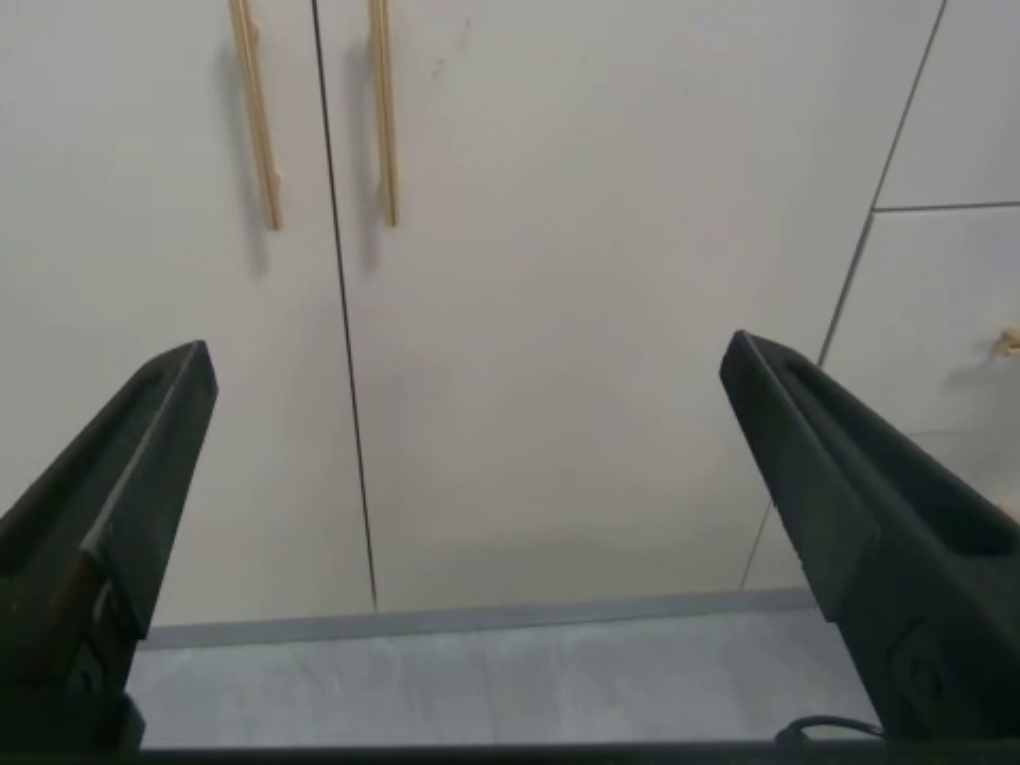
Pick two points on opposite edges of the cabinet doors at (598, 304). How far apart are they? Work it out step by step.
Real size ≈ 39.6 cm
Endpoints: (349, 304), (834, 304)
Apparent size = 834 - 349 = 485 px
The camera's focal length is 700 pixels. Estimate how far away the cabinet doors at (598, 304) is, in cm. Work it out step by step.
Distance = focal length · real size / apparent size = 700 · 39.6 / 485 = 57.2 cm
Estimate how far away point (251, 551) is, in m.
0.676
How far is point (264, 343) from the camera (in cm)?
54.4
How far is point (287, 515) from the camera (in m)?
0.651
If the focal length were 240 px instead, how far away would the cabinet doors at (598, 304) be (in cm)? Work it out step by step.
Distance = focal length · real size / apparent size = 240 · 39.6 / 485 = 19.6 cm
